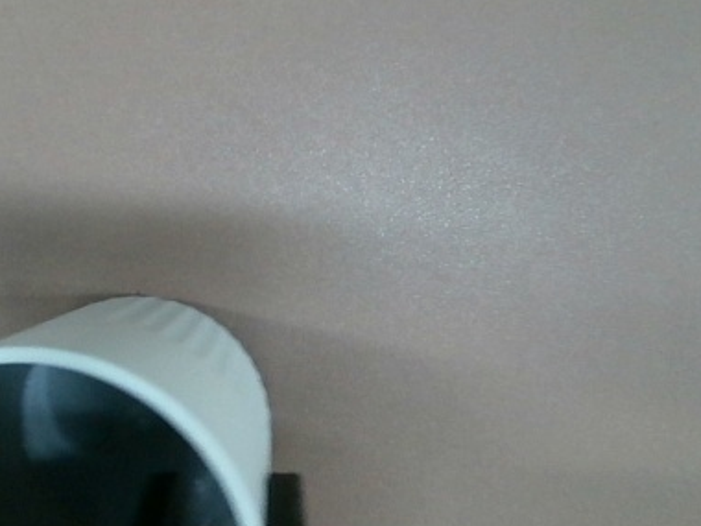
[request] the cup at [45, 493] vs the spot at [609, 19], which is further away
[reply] When the cup at [45, 493] and the spot at [609, 19] are compared by camera distance, the farther is the spot at [609, 19].
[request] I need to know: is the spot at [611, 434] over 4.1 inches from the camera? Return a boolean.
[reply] true
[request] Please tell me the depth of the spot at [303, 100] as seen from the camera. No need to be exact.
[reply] The spot at [303, 100] lies at roughly 8 inches from the camera.
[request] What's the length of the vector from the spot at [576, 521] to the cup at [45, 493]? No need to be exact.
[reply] The Euclidean distance from the spot at [576, 521] to the cup at [45, 493] measures 6 inches.
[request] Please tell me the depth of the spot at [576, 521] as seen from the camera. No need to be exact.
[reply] The depth of the spot at [576, 521] is 9 inches.
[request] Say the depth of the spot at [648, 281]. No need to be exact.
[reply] Relative to the camera, the spot at [648, 281] sits at a depth of 9 inches.
